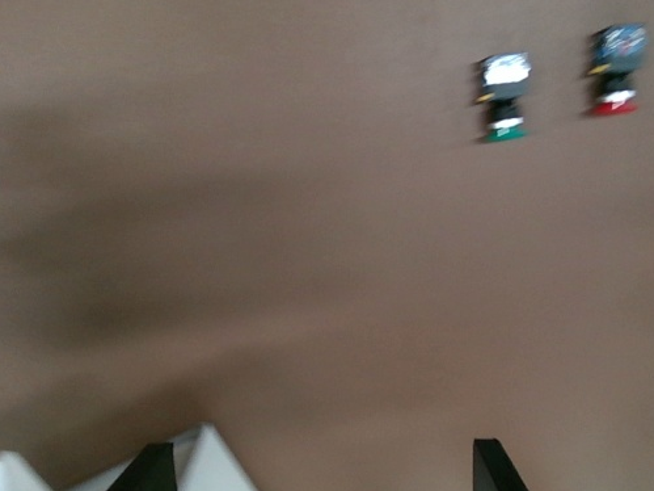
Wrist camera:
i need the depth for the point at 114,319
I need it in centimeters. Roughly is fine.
56 cm
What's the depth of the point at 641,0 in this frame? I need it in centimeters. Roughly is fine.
47 cm
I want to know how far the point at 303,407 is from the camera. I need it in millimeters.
587 mm
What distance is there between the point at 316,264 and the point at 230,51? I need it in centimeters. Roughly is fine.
22 cm
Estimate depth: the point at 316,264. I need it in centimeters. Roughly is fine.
54 cm
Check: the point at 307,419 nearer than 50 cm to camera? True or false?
false
